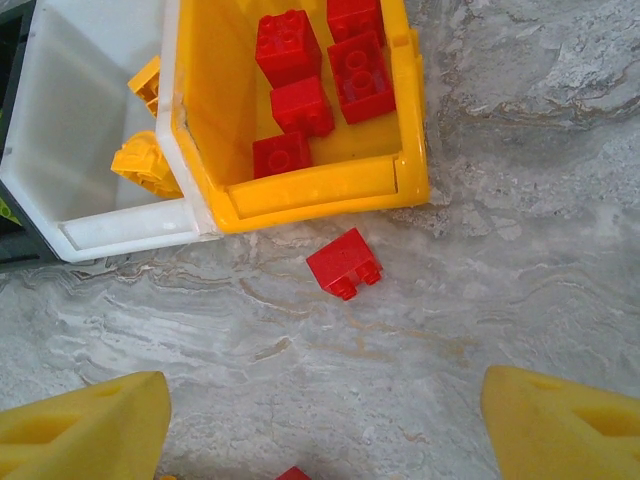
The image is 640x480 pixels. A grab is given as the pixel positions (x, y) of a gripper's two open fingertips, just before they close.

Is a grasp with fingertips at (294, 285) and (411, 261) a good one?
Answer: Yes

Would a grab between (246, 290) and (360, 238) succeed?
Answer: No

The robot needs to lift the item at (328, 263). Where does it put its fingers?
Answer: [[302, 293], [399, 242]]

